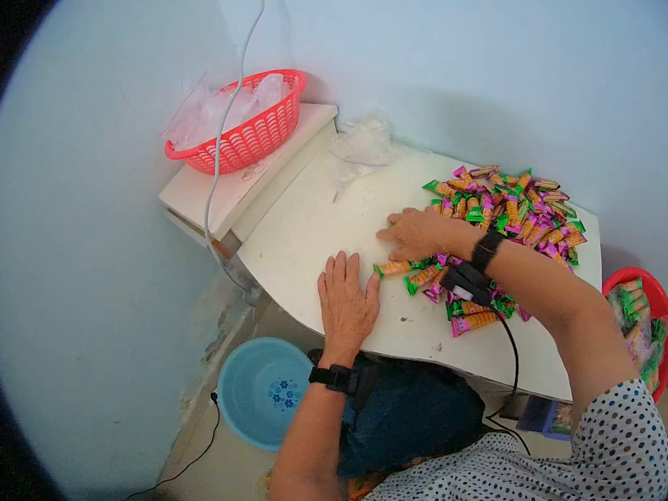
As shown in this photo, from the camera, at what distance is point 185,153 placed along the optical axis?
417 mm

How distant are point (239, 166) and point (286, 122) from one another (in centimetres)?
13.1

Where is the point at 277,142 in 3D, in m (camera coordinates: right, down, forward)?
(-0.121, -0.221, 0.490)

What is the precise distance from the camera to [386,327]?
0.383m

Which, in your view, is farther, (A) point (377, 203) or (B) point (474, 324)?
(A) point (377, 203)

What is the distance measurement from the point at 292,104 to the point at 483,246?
435mm

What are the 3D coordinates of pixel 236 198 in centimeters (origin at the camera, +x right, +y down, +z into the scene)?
(-18.9, -9.6, 46.1)

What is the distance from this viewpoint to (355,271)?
0.412 m

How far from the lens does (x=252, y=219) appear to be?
0.543 m

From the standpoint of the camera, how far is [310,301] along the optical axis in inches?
17.08

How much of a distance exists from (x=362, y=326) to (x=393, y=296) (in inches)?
3.23

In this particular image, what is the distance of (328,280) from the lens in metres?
0.424

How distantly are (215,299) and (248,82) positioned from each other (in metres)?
0.755

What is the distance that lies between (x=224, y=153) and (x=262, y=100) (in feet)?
0.502

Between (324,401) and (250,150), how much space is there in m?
0.446

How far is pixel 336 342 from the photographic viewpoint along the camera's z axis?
347 mm

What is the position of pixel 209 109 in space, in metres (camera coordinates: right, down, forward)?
(-0.278, -0.296, 0.444)

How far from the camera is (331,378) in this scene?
1.017 ft

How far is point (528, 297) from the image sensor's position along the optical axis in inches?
9.18
